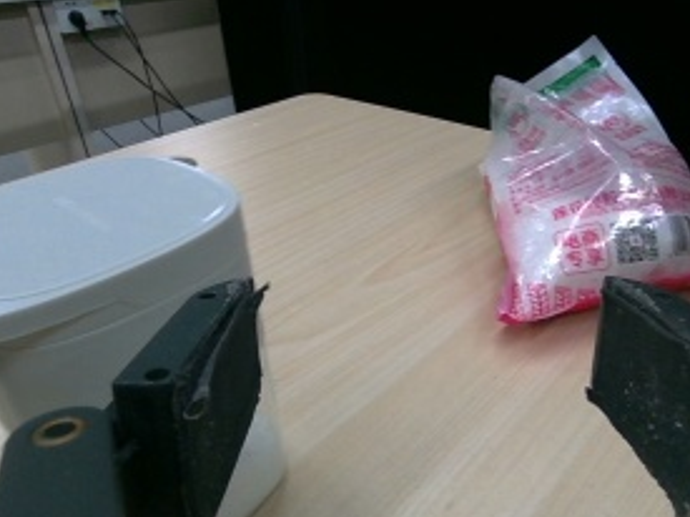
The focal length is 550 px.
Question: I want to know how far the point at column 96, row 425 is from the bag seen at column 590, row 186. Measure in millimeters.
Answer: 270 mm

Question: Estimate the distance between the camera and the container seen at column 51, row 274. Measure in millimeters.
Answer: 128 mm

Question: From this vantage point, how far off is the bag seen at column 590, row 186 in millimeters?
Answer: 277 mm

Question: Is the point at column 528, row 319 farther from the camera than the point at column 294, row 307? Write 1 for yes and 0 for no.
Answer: 0

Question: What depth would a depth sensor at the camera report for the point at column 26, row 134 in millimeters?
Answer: 1525 mm

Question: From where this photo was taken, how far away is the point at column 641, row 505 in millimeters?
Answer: 187 mm

